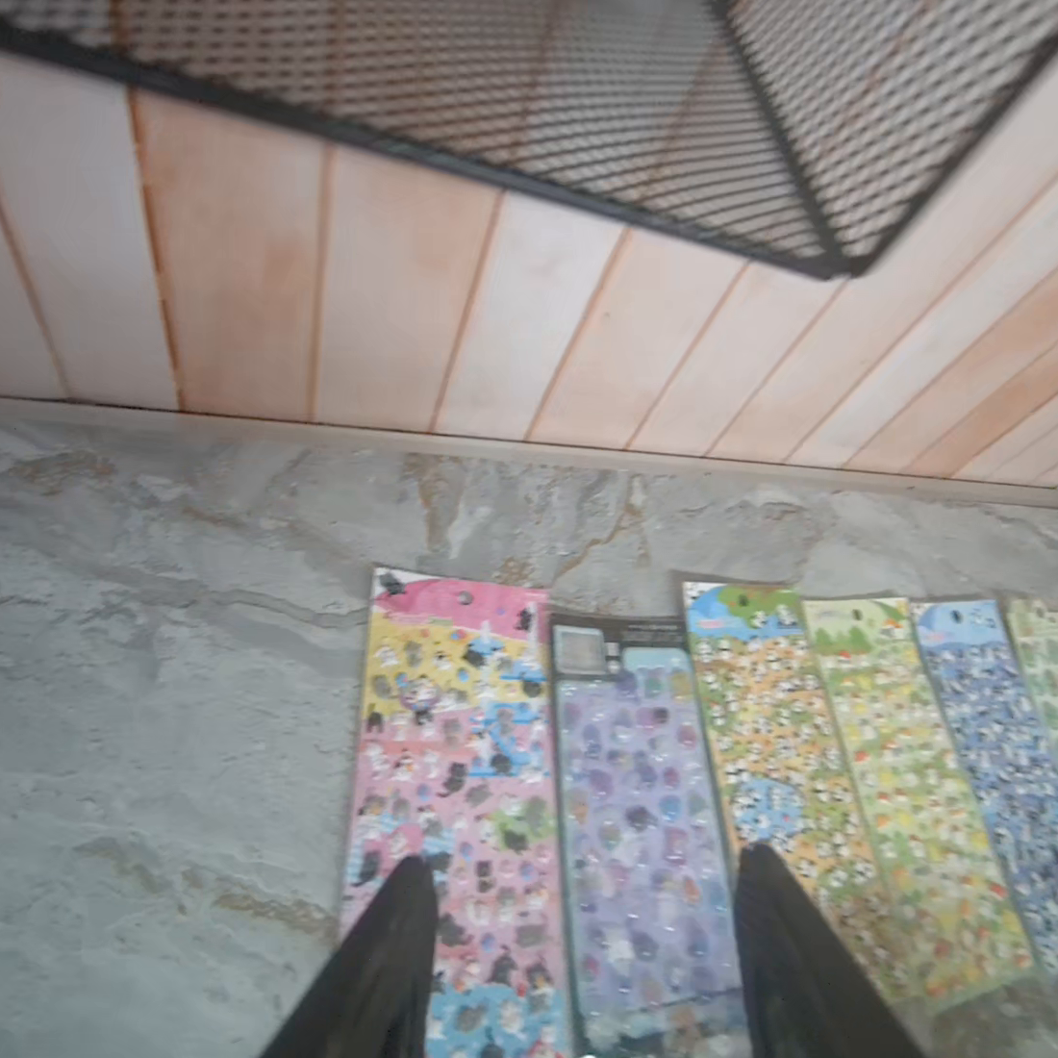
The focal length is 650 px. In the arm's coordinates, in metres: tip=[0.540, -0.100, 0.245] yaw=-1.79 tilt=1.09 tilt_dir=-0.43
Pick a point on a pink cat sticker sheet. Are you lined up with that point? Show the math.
Pink cat sticker sheet: at (452, 775)
Where the gripper would land, going straight down: (388, 931)
Error right in the image ≈ 0.019 m
Error up in the image ≈ 0.058 m
Image right, in the arm's axes = (cos(yaw), sin(yaw)) = (cos(-1.79), sin(-1.79)) = (-0.217, -0.976)
Image up, in the arm's axes = (-sin(yaw), cos(yaw)) = (0.976, -0.217)
Move = error right × image right + error up × image up = 0.019 × (-0.217, -0.976) + 0.058 × (0.976, -0.217) = (0.052, -0.031) m
New position = tip + move = (0.540, -0.100) + (0.052, -0.031) = (0.592, -0.131) m
Distance to move = √(0.052² + (-0.031)²) = 0.061 m
Lined up (within 0.02 m)? 0.061 ≥ 0.02, so no
